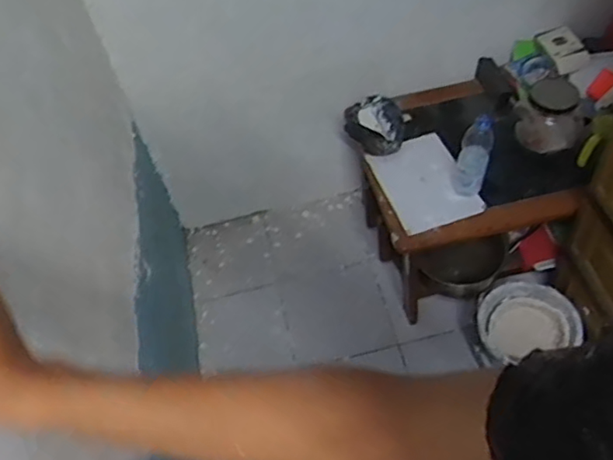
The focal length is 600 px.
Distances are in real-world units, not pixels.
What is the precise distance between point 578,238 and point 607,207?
0.442 ft

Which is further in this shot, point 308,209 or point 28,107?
point 308,209

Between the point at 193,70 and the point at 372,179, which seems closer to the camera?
the point at 372,179

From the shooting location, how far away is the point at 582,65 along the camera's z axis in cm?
159.6

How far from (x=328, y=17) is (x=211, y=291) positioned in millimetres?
816

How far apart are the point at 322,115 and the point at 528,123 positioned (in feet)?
1.940

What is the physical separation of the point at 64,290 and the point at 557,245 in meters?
1.199

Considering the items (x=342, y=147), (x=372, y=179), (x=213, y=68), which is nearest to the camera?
(x=372, y=179)

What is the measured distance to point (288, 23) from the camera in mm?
1504

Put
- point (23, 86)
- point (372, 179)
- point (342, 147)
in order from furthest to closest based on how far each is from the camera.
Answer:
1. point (342, 147)
2. point (372, 179)
3. point (23, 86)

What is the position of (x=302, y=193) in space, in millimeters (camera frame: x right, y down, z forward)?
(-13, -123, 2004)

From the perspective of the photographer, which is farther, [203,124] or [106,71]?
[203,124]

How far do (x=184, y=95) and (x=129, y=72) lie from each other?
0.536 feet

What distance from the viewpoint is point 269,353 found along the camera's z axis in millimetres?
1658

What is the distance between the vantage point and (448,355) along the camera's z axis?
1.638 meters

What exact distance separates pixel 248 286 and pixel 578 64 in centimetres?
108.4

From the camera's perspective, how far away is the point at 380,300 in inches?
67.45

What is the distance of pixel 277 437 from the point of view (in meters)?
0.395

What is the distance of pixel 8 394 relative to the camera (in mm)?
337

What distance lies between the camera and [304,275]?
1.764m

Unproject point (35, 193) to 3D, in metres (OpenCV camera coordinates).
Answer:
(-0.364, -0.050, 0.808)

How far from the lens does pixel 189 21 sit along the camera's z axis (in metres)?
1.558

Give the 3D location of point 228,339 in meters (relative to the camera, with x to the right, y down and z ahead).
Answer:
(-0.218, 0.304, 1.675)
